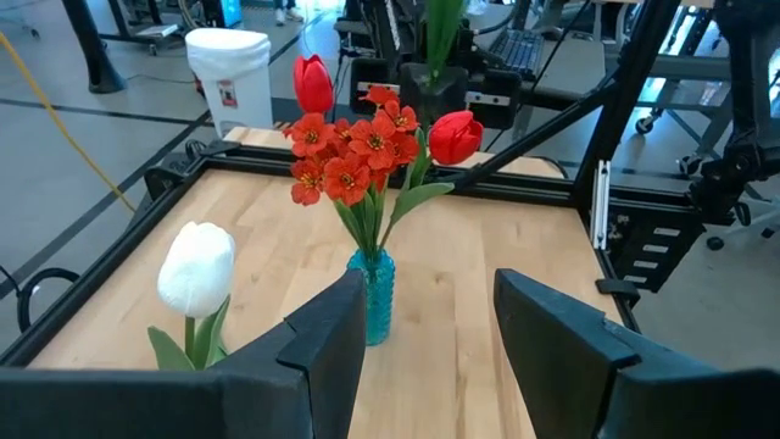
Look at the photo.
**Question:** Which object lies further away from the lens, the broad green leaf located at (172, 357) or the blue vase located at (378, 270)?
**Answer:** The blue vase, it's more distant.

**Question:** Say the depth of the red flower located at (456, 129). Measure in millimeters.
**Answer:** Somewhere near 281 mm.

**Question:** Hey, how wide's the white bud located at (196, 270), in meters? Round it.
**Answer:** Just about 0.03 m.

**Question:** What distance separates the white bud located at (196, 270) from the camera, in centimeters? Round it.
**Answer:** Approximately 18 cm.

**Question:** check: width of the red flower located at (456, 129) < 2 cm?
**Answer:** Nope.

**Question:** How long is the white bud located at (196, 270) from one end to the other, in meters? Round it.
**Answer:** around 0.04 m

